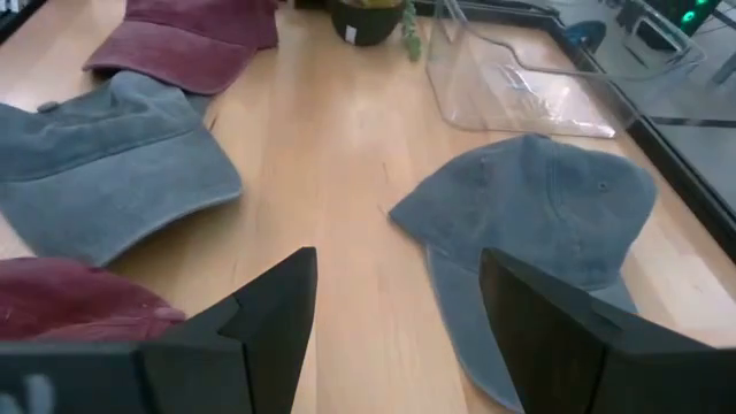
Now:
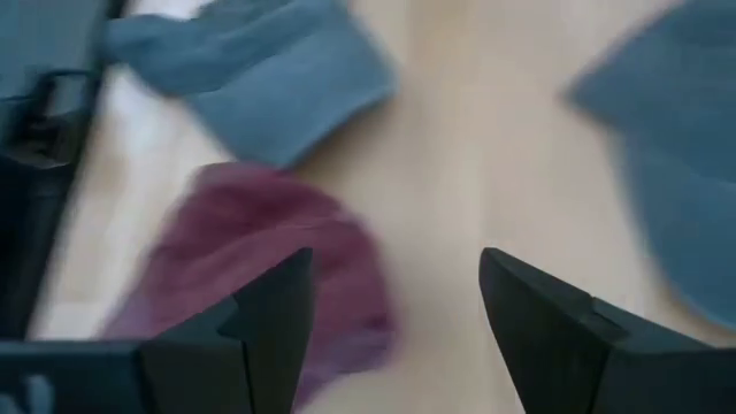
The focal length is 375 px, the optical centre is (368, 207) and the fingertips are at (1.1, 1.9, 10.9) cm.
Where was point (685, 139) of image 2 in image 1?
[467, 249]
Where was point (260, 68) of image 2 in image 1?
[97, 163]
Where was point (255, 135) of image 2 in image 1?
[74, 228]
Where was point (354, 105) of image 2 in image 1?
[196, 202]
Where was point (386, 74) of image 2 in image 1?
[238, 180]
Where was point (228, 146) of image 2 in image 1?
[27, 241]
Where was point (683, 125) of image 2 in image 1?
[464, 239]
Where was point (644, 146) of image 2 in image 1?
[441, 255]
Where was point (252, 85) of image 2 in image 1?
[83, 178]
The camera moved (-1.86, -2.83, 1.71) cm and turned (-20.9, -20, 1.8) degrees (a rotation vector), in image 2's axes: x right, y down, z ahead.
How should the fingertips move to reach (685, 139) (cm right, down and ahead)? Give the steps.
Same point in image 1: (467, 249)
Lens distortion: too large to triangulate
Depth ~ 21.3 cm
Right of the camera ~ 18.3 cm
Down from the camera ~ -3.9 cm
From the fingertips = (right, down, depth) - fingertips = (18.3, -3.9, 21.3) - (1.1, 1.9, 10.9) = (17.2, -5.8, 10.4) cm
Between the fingers? no
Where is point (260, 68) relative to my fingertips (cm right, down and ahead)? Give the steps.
Same point in image 1: (97, 163)
Lens distortion: small
Without the rotation = (97, 163) rotated by (20.9, 20, -1.8) degrees = (243, 38)
Parallax in y = 38 - 68 = -30 px
Pixels from centre = 38 - 207 = -169 px
Depth = (focal length * move down - pixels from centre * move ahead) / parallax = (375 * (-2.83) - (-169) * 1.71) / (-30) = (-1061.25 - (-288.99)) / (-30) = -772.26 / (-30) = 25.7 cm
Right of the camera = (x - centre x) * depth / focal length = (260 - 368) * 25.7 / 375 = -7.4 cm
Down from the camera = (y - centre y) * depth / focal length = (68 - 207) * 25.7 / 375 = -9.5 cm
From the fingertips = (right, down, depth) - fingertips = (-7.4, -9.5, 25.7) - (1.1, 1.9, 10.9) = (-8.5, -11.4, 14.8) cm
Between the fingers? no
